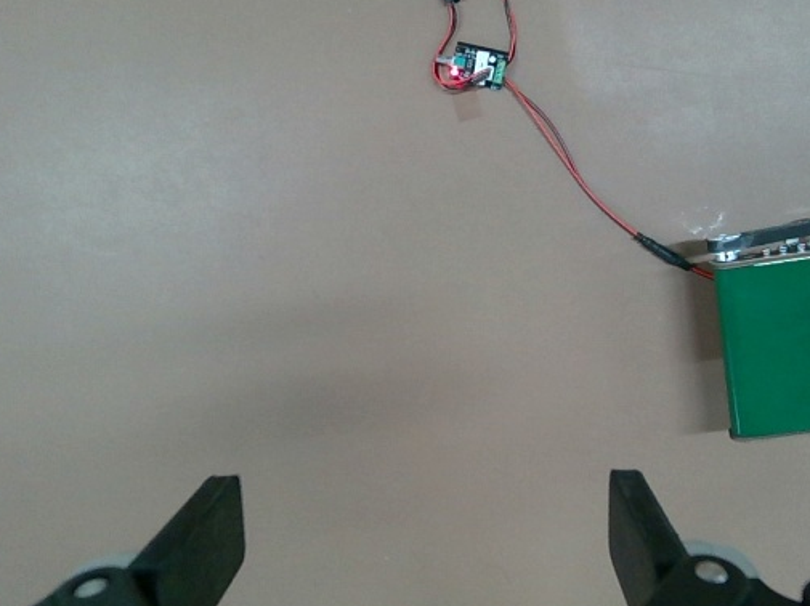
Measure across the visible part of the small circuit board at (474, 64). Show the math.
Real size: about 4.9 cm
Edge pixels: (452, 60), (504, 71)
Apparent size = sqrt((504 - 452)^2 + (71 - 60)^2) = 53 px
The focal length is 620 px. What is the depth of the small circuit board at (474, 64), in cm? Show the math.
Distance = focal length * real size / apparent size = 620 * 4.9 / 53 = 57.3 cm
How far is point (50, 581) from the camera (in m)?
0.680
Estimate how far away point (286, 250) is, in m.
0.614
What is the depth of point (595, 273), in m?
0.594
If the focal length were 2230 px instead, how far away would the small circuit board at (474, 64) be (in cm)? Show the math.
Distance = focal length * real size / apparent size = 2230 * 4.9 / 53 = 206.2 cm
